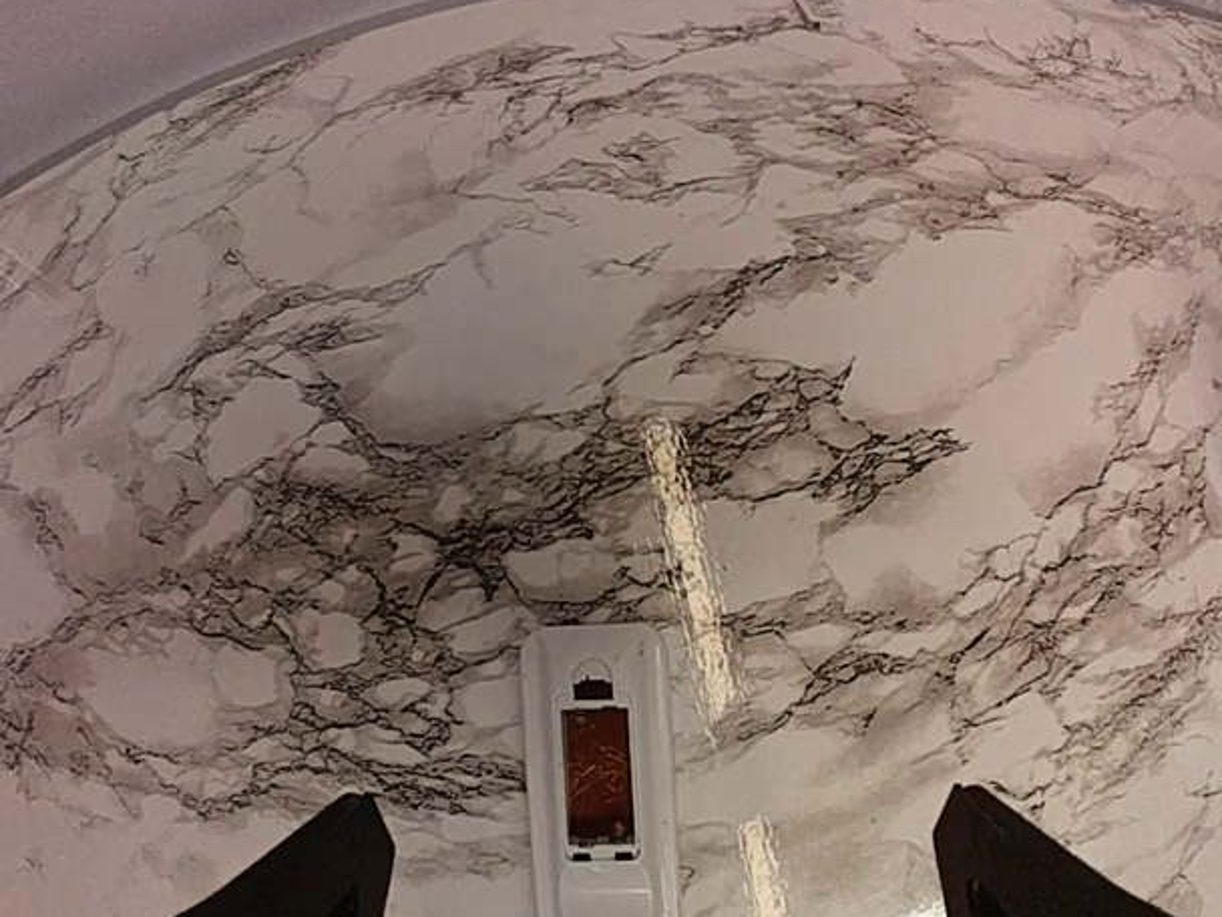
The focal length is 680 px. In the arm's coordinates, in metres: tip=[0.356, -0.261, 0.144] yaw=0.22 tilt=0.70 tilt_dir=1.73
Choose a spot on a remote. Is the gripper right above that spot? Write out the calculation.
Remote: pixel (597, 795)
Where the gripper would land: (647, 755)
Error right in the picture: about -0.015 m
Error up in the picture: about -0.014 m
Picture right, in the arm's axes = (cos(yaw), sin(yaw)) = (cos(0.22), sin(0.22)) = (0.976, 0.218)
Picture up, in the arm's axes = (-sin(yaw), cos(yaw)) = (-0.218, 0.976)
Move = error right * picture right + error up * picture up = -0.015 * (0.976, 0.218) + (-0.014) * (-0.218, 0.976) = (-0.012, -0.017) m
New position = tip + move = (0.356, -0.261) + (-0.012, -0.017) = (0.344, -0.278) m
Distance to move = sqrt((-0.012)^2 + (-0.017)^2) = 0.021 m
Lined up (within 0.02 m)? 0.021 >= 0.02, so no
